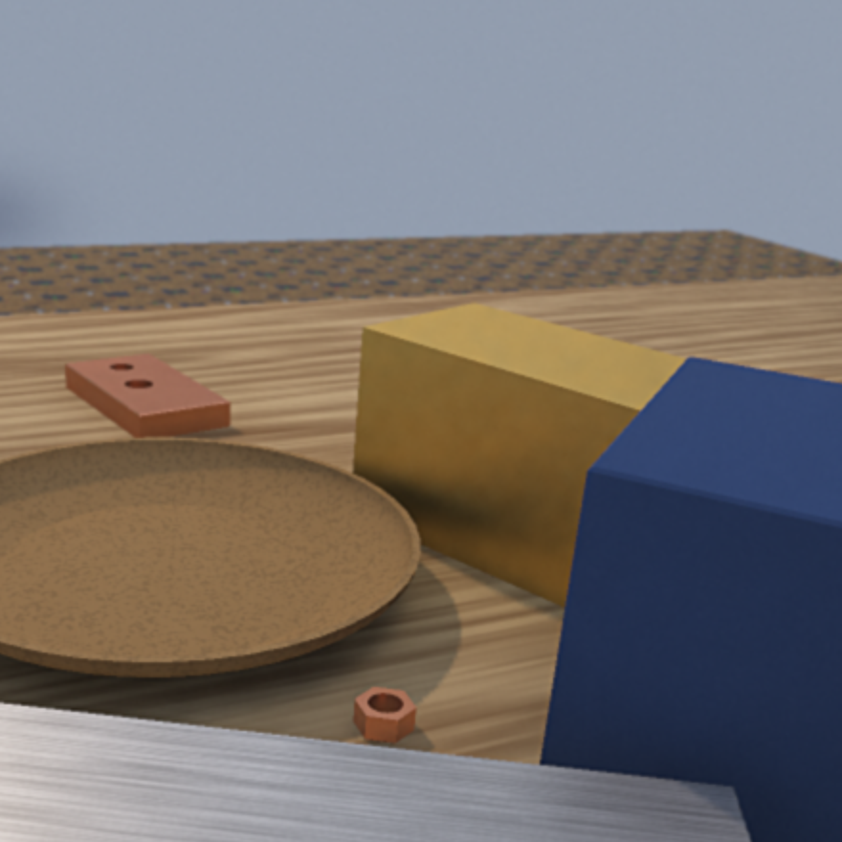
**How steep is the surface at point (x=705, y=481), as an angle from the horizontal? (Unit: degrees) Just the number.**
1

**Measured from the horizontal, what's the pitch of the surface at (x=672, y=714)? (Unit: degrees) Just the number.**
90

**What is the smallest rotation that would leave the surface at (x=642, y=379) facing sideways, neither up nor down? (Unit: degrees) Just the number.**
90

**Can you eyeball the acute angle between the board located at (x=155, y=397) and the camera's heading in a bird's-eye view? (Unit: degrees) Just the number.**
40

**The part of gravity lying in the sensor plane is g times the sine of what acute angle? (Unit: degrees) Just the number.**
71

